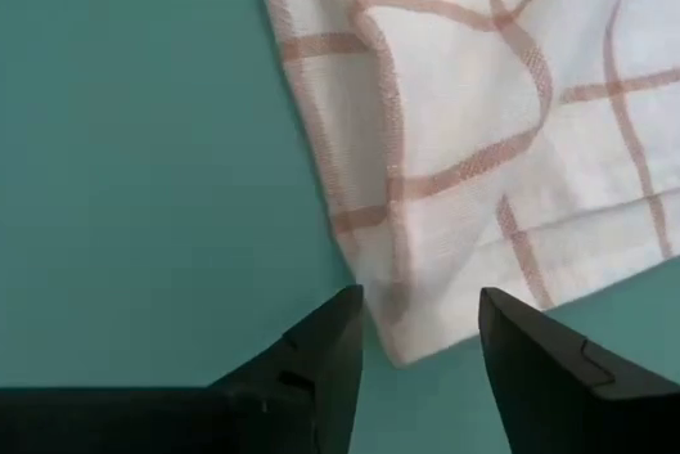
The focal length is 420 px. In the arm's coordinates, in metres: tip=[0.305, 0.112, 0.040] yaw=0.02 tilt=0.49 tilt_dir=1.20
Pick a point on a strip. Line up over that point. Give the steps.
Strip: at (612, 76)
Spot straight below the gripper: (384, 294)
Error right in the image ~ 0.093 m
Error up in the image ~ 0.087 m
Image right, in the arm's axes = (cos(yaw), sin(yaw)) = (cos(0.02), sin(0.02)) = (1.000, 0.020)
Image up, in the arm's axes = (-sin(yaw), cos(yaw)) = (-0.020, 1.000)
Move = error right * image right + error up * image up = 0.093 * (1.000, 0.020) + 0.087 * (-0.020, 1.000) = (0.091, 0.089) m
New position = tip + move = (0.305, 0.112) + (0.091, 0.089) = (0.396, 0.201) m
Length of the move = sqrt(0.091**2 + 0.089**2) = 0.127 m
Lined up to begin with (within 0.02 m)? 0.127 >= 0.02, so no
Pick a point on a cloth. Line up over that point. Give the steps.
Cloth: at (549, 134)
Spot straight below the gripper: (384, 294)
Error right in the image ~ 0.063 m
Error up in the image ~ 0.061 m
Image right, in the arm's axes = (cos(yaw), sin(yaw)) = (cos(0.02), sin(0.02)) = (1.000, 0.020)
Image up, in the arm's axes = (-sin(yaw), cos(yaw)) = (-0.020, 1.000)
Move = error right * image right + error up * image up = 0.063 * (1.000, 0.020) + 0.061 * (-0.020, 1.000) = (0.062, 0.062) m
New position = tip + move = (0.305, 0.112) + (0.062, 0.062) = (0.367, 0.174) m
Length of the move = sqrt(0.062**2 + 0.062**2) = 0.088 m
Lined up to begin with (within 0.02 m)? 0.088 >= 0.02, so no
